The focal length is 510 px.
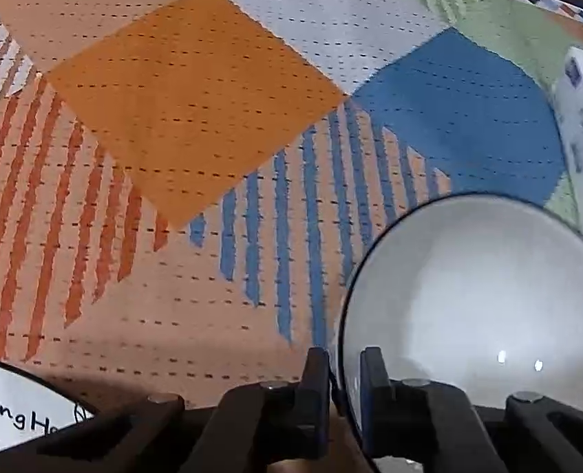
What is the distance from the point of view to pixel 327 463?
0.18 m

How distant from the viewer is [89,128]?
236 millimetres

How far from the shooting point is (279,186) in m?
0.24

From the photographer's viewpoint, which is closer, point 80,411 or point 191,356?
point 80,411

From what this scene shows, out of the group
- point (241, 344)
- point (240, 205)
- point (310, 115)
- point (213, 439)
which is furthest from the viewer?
point (310, 115)

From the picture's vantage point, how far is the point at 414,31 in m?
0.32

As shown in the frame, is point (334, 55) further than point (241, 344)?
Yes

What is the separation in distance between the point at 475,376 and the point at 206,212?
0.431 feet

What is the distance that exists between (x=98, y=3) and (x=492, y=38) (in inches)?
10.61

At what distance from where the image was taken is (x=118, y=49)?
0.27 m

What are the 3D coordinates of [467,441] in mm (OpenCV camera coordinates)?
(29, 34, 77)

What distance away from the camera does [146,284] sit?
204mm

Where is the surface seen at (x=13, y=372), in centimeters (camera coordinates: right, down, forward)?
(-8.4, 4.0, 13.3)

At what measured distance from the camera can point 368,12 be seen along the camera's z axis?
1.049ft

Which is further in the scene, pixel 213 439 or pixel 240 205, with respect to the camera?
pixel 240 205

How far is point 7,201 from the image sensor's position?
210 mm

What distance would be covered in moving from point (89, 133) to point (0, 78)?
0.07 metres

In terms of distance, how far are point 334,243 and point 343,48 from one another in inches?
5.29

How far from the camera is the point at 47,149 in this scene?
22.7cm

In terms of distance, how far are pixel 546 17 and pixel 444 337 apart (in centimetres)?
34.0

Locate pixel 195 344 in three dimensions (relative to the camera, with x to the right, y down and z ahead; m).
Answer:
(-0.038, 0.042, 0.196)

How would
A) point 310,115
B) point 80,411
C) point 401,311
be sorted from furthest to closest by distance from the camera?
point 310,115 → point 401,311 → point 80,411

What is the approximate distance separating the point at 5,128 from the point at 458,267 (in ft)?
0.73
